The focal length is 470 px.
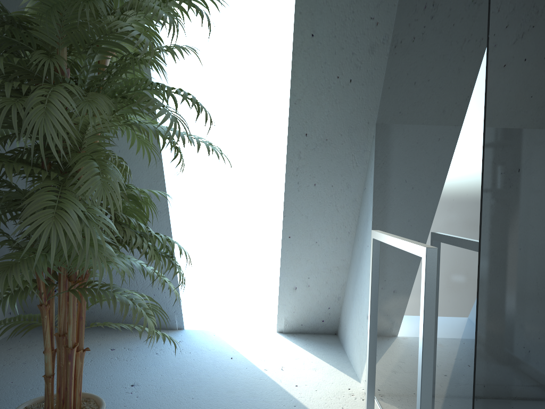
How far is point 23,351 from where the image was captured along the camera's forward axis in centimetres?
283

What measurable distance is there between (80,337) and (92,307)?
1.86 m

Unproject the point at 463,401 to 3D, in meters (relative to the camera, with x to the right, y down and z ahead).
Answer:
(0.50, 0.51, 1.23)

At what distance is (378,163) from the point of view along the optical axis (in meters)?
2.28

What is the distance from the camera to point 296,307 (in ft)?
10.6

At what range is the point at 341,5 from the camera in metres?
2.04

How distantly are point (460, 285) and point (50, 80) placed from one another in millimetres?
1299

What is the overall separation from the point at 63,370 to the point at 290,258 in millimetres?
1651

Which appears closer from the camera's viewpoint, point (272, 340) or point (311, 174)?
point (311, 174)

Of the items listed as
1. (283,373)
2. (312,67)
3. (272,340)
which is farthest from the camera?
(272,340)

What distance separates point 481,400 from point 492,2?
1.89 metres

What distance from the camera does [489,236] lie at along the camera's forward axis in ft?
7.85

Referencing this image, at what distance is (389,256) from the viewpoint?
2019 millimetres

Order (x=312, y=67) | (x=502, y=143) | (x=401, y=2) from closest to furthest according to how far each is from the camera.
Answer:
1. (x=401, y=2)
2. (x=312, y=67)
3. (x=502, y=143)

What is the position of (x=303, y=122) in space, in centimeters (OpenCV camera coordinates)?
(16, -41, 238)

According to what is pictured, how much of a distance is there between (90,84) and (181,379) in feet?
5.34

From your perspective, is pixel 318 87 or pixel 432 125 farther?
pixel 318 87

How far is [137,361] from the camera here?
8.93 ft

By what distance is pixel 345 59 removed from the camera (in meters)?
2.18

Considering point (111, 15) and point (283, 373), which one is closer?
point (111, 15)

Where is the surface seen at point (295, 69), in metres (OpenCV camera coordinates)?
(0.11, -0.63, 2.22)

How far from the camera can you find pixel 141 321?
3.36 metres

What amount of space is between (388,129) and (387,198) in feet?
1.02
